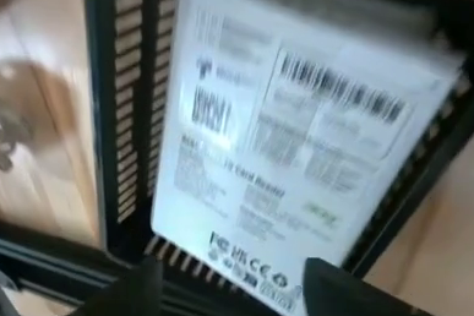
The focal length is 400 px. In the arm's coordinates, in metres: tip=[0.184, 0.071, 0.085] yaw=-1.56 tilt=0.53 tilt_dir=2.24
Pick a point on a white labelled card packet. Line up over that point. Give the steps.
White labelled card packet: pixel (305, 165)
Spot straight below the gripper: (286, 176)
Offset right in the picture ≈ 0.007 m
Offset up in the picture ≈ 0.007 m
Picture right, in the arm's axes = (cos(yaw), sin(yaw)) = (cos(-1.56), sin(-1.56)) = (0.011, -1.000)
Picture up, in the arm's axes = (-sin(yaw), cos(yaw)) = (1.000, 0.011)
Move = offset right × picture right + offset up × picture up = 0.007 × (0.011, -1.000) + 0.007 × (1.000, 0.011) = (0.007, -0.007) m
New position = tip + move = (0.184, 0.071) + (0.007, -0.007) = (0.191, 0.064) m
Length of the move = √(0.007² + (-0.007)²) = 0.010 m
Lined up to begin with (within 0.02 m)? 0.010 < 0.02, so yes
